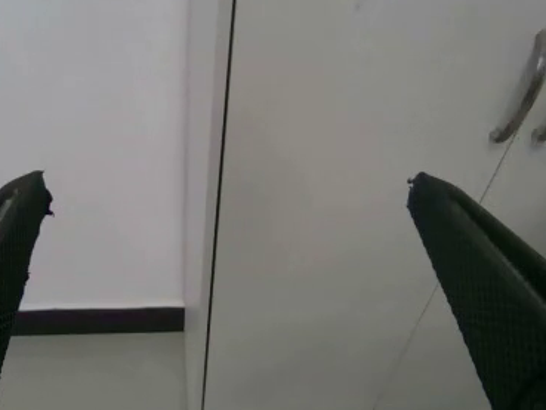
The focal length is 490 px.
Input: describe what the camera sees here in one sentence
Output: Two dark gripper fingers are in front of a pale cabinet with metal handles, next to a white wall with a dark baseboard.
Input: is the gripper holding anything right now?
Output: No, there is nothing between the fingers.
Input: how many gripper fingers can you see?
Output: Two fingers
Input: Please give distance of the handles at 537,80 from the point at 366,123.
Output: 110mm
